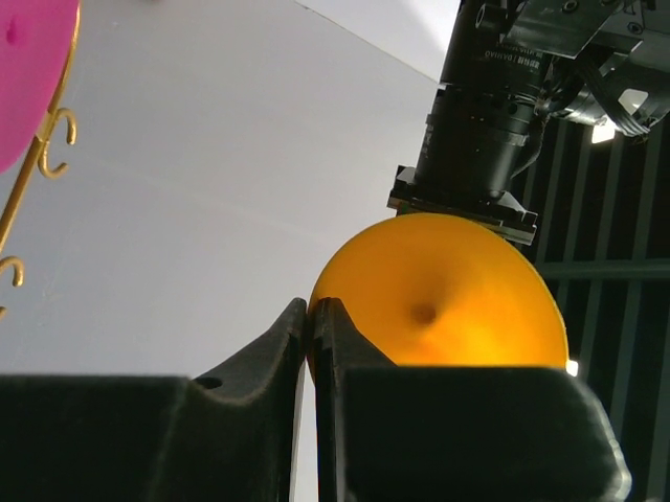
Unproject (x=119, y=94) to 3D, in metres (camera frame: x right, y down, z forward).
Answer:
(-0.317, -0.235, 0.598)

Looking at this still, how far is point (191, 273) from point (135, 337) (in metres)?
0.122

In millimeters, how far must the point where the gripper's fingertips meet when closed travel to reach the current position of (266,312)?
560

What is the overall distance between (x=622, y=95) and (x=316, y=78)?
59.8cm

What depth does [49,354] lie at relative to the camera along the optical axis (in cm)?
55.7

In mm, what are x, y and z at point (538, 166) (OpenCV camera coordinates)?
(1109, -482, 2237)

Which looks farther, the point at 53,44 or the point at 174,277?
the point at 174,277

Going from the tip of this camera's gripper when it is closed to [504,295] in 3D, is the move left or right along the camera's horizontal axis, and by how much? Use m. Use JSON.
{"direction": "right", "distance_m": 0.066}

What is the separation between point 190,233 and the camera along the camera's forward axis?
2.106ft

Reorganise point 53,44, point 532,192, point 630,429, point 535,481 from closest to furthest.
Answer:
point 535,481, point 53,44, point 630,429, point 532,192

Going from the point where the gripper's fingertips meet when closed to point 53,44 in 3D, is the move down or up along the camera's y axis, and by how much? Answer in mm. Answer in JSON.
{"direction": "up", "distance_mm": 83}

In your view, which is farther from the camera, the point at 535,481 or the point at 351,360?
the point at 351,360

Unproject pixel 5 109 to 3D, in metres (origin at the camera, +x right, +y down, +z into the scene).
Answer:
(-0.087, -0.038, 0.107)

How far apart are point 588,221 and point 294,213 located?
5.692 feet

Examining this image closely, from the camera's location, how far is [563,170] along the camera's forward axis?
6.937 feet

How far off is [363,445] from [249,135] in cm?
70.3

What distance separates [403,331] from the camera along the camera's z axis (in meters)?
0.147

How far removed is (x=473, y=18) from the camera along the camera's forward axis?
8.59 inches

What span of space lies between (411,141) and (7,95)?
791mm

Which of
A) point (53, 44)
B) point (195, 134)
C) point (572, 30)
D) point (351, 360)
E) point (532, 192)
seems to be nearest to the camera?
point (351, 360)

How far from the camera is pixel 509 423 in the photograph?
0.103 feet

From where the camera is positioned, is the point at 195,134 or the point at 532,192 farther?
the point at 532,192

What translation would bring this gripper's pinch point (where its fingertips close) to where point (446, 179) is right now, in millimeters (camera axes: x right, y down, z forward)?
(72, -60, 87)

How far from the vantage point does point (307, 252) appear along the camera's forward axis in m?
0.728

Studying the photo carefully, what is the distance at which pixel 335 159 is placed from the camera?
2.475 ft

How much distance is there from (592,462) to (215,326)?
669mm

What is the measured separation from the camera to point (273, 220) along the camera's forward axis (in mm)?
702
